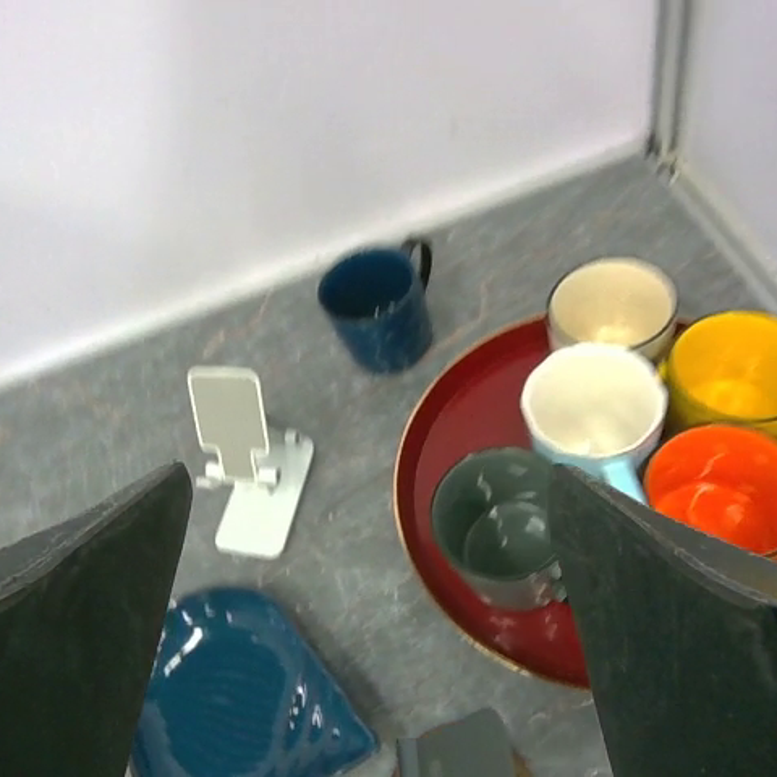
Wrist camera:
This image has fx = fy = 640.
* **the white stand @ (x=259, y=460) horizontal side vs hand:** Left
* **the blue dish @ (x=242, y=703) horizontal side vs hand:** Left
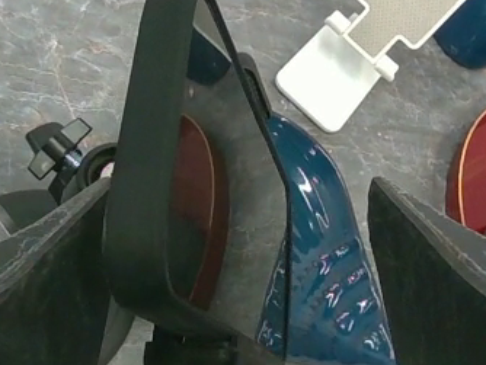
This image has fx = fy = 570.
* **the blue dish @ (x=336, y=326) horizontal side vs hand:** Right
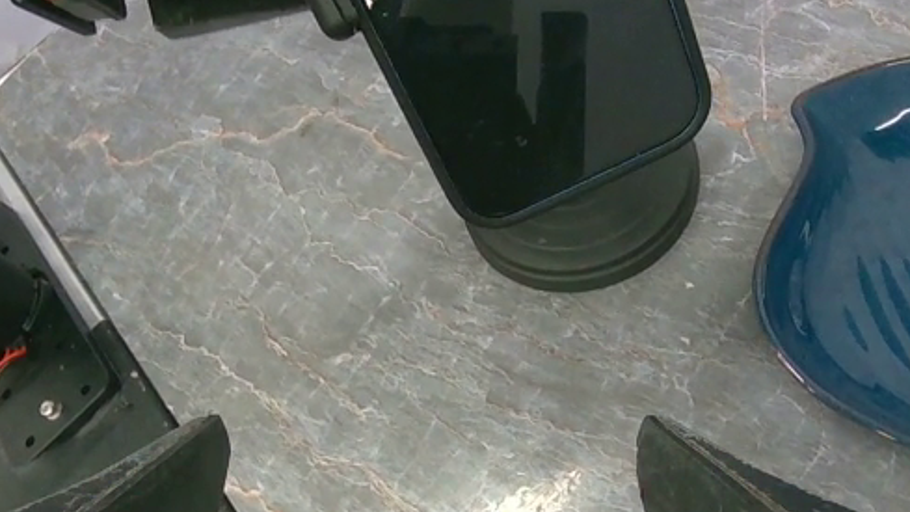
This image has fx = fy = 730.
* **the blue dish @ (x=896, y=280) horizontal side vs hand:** Right
